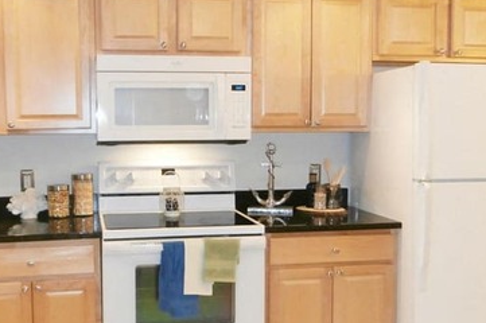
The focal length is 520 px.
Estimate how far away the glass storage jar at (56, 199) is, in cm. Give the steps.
Edges: (58, 183), (58, 219)
Actual span ≈ 19.2 cm
Apparent span = 219 − 183 = 36 px
Distance = focal length × actual span / apparent span = 520 × 19.2 / 36 = 277.3 cm
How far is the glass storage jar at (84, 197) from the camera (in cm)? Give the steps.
Edges: (82, 172), (83, 216)
Actual span ≈ 24.5 cm
Apparent span = √((83 − 82)² + (216 − 172)²) = 44 px
Distance = focal length × actual span / apparent span = 520 × 24.5 / 44 = 289.5 cm
